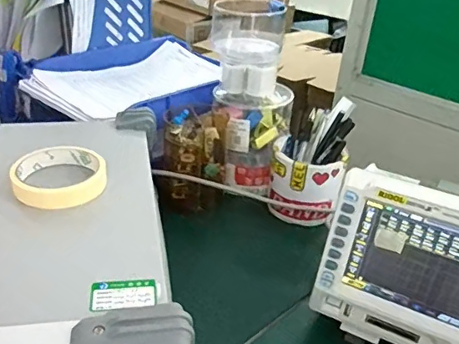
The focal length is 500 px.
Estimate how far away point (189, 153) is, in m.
0.689
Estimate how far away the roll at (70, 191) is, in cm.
50.5
